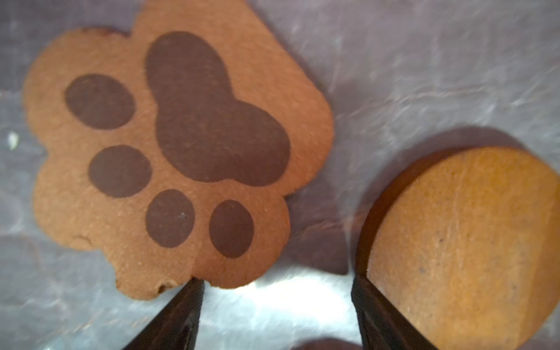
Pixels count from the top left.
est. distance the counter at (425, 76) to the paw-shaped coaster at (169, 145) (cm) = 11.8
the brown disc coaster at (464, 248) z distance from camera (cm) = 9.4
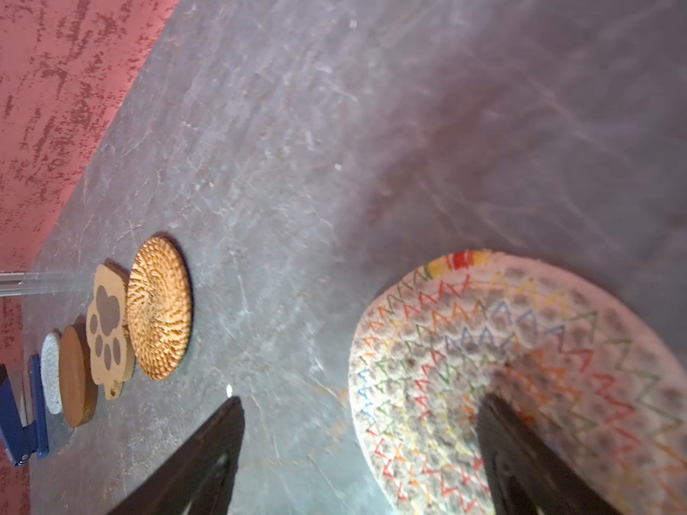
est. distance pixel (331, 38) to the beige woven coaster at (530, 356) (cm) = 15.4
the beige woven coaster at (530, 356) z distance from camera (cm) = 8.8
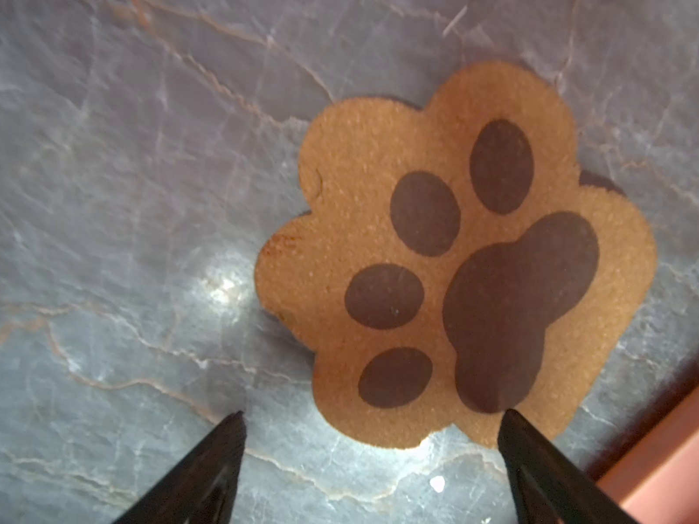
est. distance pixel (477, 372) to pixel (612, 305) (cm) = 5.2
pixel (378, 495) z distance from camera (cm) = 11.4
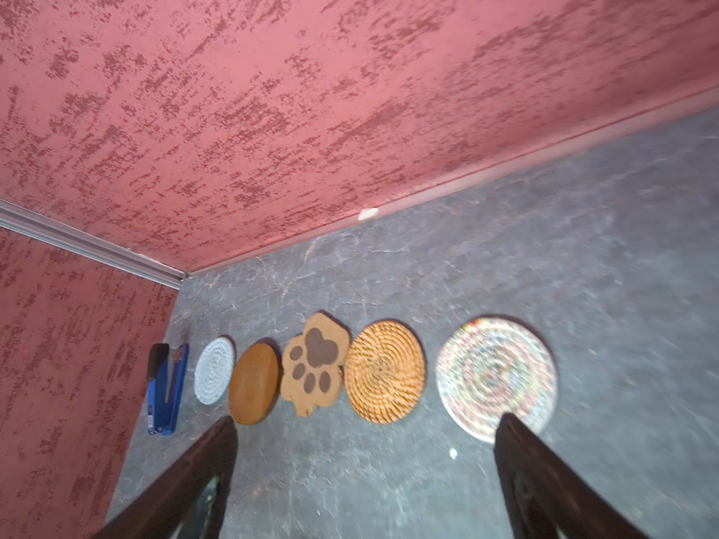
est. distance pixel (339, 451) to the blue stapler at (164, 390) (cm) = 38.9
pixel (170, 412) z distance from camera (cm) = 55.7
